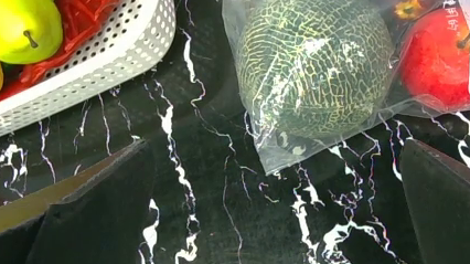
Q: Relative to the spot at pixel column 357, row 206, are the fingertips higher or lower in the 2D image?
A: higher
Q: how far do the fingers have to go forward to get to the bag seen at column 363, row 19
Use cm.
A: approx. 15.0 centimetres
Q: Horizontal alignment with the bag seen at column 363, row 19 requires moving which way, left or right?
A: right
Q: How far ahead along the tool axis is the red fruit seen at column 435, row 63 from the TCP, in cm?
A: approx. 13.4 centimetres
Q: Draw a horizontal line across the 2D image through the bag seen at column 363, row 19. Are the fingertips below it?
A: yes
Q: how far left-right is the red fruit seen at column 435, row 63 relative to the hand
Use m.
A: 0.112 metres to the right
